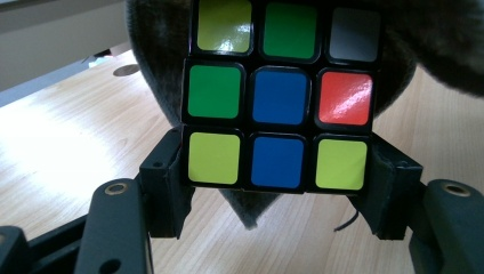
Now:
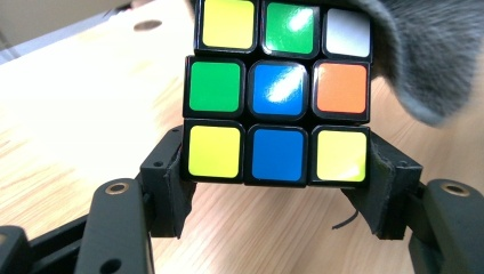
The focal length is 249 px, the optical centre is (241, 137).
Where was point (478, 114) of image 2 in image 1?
[429, 131]
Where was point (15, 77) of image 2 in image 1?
out of view
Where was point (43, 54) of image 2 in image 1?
[22, 103]
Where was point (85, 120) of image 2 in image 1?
[64, 165]
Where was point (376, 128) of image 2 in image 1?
hidden
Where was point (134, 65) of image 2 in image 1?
[114, 108]
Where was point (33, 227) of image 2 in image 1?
out of view
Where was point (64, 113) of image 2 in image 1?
[43, 160]
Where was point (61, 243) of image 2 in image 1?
on the gripper
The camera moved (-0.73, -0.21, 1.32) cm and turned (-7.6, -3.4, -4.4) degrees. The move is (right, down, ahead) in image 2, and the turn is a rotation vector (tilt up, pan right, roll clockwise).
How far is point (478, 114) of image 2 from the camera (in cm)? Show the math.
In image 1: (429, 131)
Lens distortion: small
With the camera's turn undone = (429, 131) rotated by (7.6, 3.4, 4.4) degrees = (456, 113)
Shift in x = 456 - 478 = -22 px
Pixels from centre = 456 - 241 = 215 px
Depth = (focal length * move right - pixels from centre * move ahead) / shift = (249 * (-0.73) - 215 * 1.32) / (-22) = (-181.77 - 283.8) / (-22) = -465.57 / (-22) = 21.2 cm
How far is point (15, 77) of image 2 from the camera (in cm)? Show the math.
In image 1: out of view, so can't triangulate
Estimated depth ~ 32.1 cm
